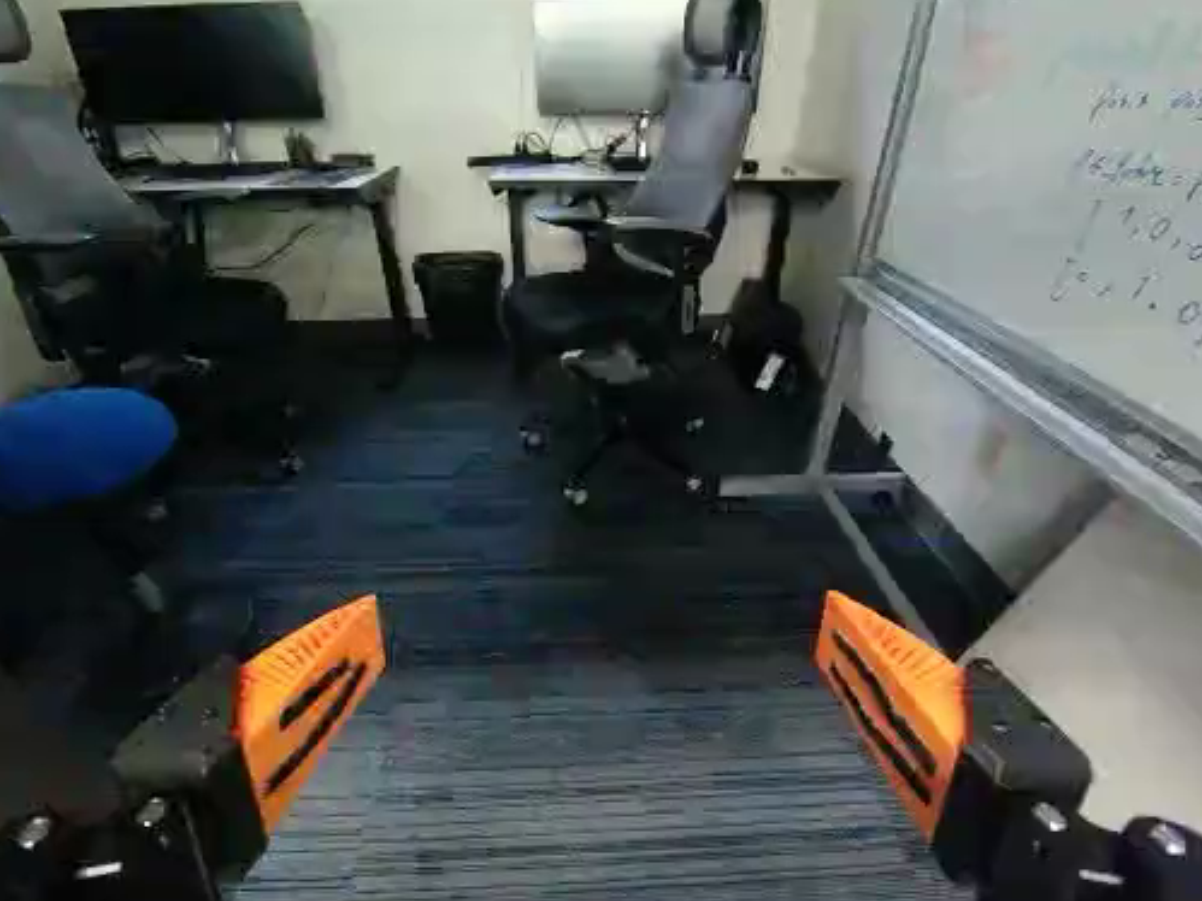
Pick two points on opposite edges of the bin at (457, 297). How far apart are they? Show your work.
Real span ~ 42.0 cm
Opposite edges: (457, 251), (457, 350)
Apparent span = 350 - 251 = 99 px
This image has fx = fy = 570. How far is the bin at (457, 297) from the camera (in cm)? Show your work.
Depth = focal length * real span / apparent span = 570 * 42.0 / 99 = 241.8 cm
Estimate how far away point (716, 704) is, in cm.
116.2
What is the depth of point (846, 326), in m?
1.376
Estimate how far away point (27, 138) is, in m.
1.422
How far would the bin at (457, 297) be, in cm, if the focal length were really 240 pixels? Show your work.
Depth = focal length * real span / apparent span = 240 * 42.0 / 99 = 101.8 cm
